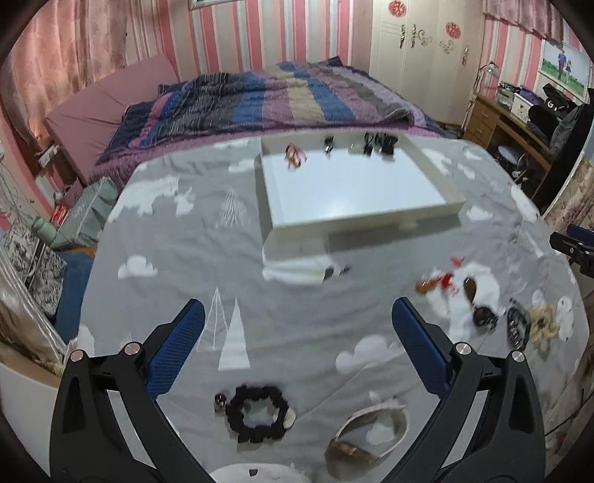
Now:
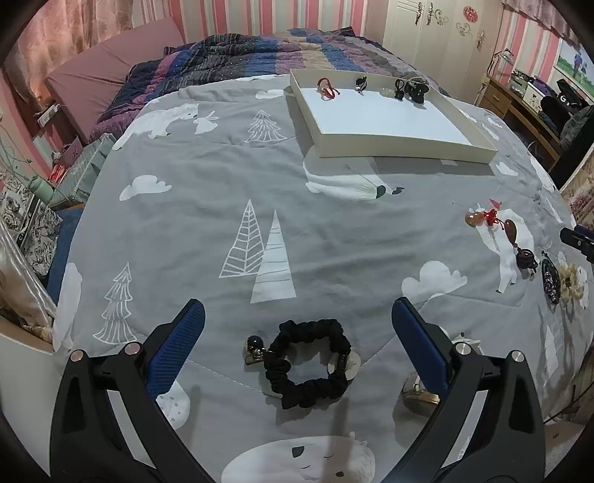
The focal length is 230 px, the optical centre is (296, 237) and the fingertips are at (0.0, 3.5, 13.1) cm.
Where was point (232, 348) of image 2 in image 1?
[206, 400]
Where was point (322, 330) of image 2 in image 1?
[265, 394]
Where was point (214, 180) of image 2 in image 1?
[191, 267]
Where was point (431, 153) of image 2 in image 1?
[388, 221]
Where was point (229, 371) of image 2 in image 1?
[203, 414]
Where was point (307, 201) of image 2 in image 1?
[262, 288]
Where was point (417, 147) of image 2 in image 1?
[373, 220]
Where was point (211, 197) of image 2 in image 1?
[189, 282]
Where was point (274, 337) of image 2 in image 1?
[233, 395]
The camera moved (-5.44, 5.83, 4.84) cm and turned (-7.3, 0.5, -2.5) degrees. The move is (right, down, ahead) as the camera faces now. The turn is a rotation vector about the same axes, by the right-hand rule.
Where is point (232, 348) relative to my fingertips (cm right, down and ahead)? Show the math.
In image 1: (206, 400)
Lens distortion: too large to triangulate
Depth ~ 14.9 cm
Right of the camera ~ -4.7 cm
Down from the camera ~ 8.1 cm
Offset = (right, down, depth) - fingertips = (-4.7, 8.1, 14.9) - (0.0, 3.5, 13.1) = (-4.7, 4.6, 1.8) cm
Would closing now pinch that exact spot? no
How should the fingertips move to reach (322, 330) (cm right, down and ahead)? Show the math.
In image 1: (265, 394)
Lens distortion: too large to triangulate
Depth ~ 14.7 cm
Right of the camera ~ 1.7 cm
Down from the camera ~ 6.4 cm
Offset = (right, down, depth) - fingertips = (1.7, 6.4, 14.7) - (0.0, 3.5, 13.1) = (1.7, 2.9, 1.6) cm
Would closing now pinch that exact spot? no
